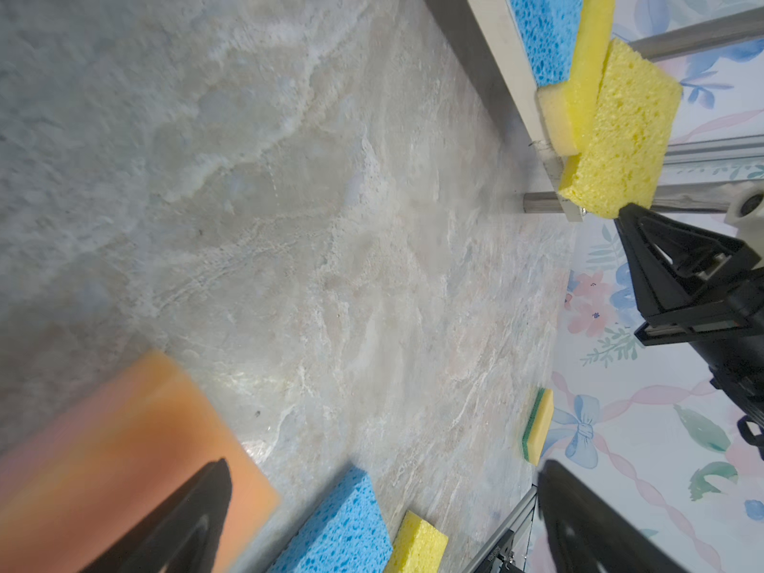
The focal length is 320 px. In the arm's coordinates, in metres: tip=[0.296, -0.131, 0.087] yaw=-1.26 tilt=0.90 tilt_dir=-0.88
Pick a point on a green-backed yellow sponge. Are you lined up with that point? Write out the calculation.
Green-backed yellow sponge: at (611, 175)
Going straight down, the gripper lands at: (245, 394)
Gap right in the picture: about 0.254 m
Gap up in the picture: about 0.110 m
Picture right, in the arm's axes = (cos(yaw), sin(yaw)) = (cos(-1.26), sin(-1.26)) = (0.306, -0.952)
Picture up, in the arm's axes = (-sin(yaw), cos(yaw)) = (0.952, 0.306)
Move = gap right * picture right + gap up * picture up = 0.254 * (0.306, -0.952) + 0.110 * (0.952, 0.306) = (0.182, -0.208) m
Goal = tip + move = (0.296, -0.131) + (0.182, -0.208) = (0.478, -0.339) m
Distance to move = sqrt(0.182^2 + (-0.208)^2) = 0.276 m
Lined up (within 0.02 m)? 0.276 >= 0.02, so no
